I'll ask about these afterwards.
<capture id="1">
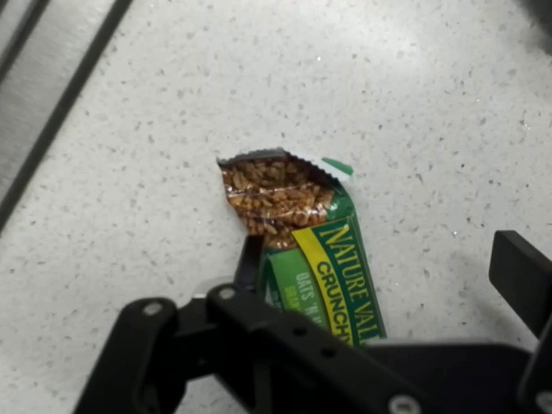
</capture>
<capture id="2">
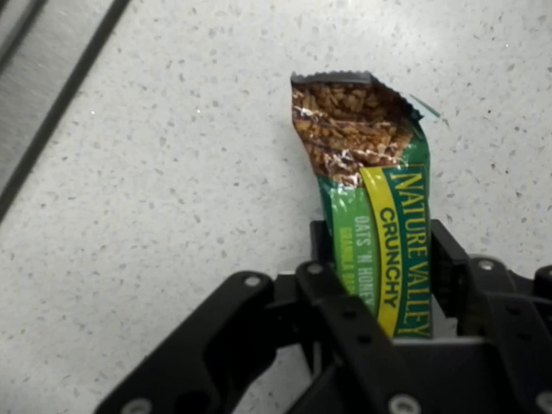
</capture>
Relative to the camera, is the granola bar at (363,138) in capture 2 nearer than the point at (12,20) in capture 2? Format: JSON {"value": true}
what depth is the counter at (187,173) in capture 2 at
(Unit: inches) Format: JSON {"value_in": 7.6}
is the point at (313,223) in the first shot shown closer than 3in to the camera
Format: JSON {"value": false}
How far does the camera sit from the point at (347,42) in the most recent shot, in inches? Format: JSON {"value_in": 7.2}
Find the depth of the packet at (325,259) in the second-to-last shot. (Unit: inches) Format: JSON {"value_in": 6.5}
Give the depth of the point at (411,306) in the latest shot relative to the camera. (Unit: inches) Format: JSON {"value_in": 5.8}
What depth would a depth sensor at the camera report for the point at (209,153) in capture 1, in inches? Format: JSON {"value_in": 7.3}
